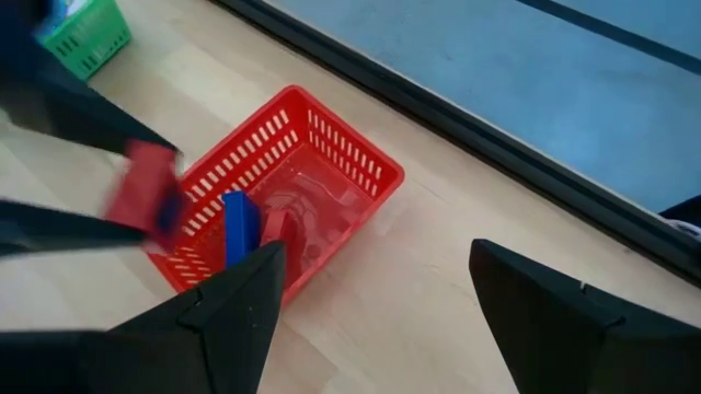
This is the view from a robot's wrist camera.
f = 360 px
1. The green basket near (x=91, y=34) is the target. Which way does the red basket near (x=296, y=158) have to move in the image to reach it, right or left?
Left
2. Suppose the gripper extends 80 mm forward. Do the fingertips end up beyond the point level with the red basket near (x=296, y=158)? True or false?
False
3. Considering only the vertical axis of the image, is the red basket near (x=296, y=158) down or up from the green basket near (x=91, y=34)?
Down
